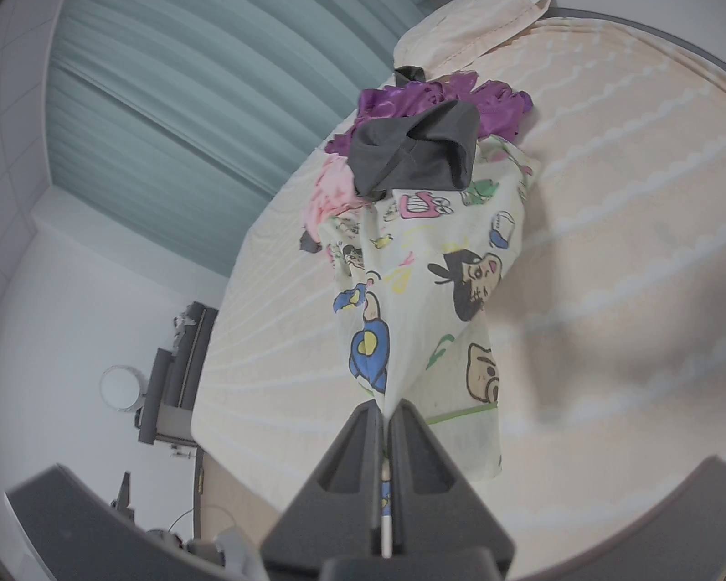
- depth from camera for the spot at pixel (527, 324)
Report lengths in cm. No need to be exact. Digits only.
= 17
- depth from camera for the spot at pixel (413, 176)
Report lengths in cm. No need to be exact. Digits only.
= 19
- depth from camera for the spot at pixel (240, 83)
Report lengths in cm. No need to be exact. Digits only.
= 102
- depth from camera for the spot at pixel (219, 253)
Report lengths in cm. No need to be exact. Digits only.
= 242
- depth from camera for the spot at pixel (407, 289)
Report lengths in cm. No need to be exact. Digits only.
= 12
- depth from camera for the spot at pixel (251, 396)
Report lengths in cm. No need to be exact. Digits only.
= 53
